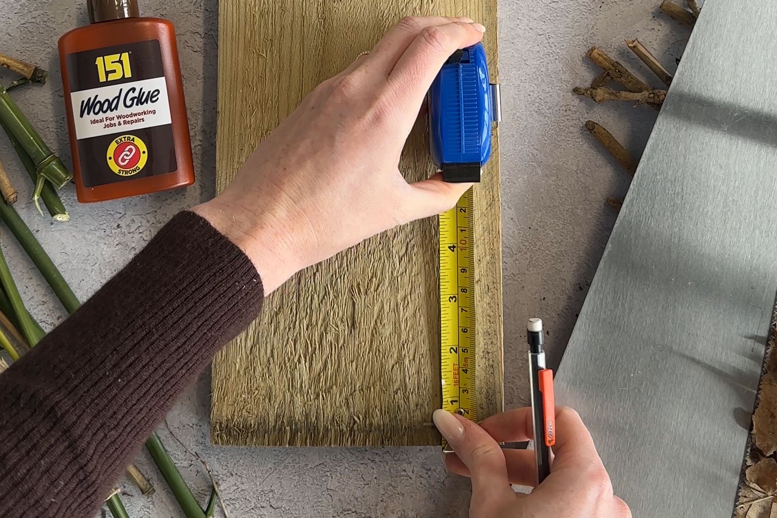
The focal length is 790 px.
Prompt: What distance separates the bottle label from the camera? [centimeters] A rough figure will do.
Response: 39 centimetres

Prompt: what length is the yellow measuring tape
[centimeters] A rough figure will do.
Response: 12 centimetres

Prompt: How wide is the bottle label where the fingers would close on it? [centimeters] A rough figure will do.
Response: 5 centimetres

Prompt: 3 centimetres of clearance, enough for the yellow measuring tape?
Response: yes

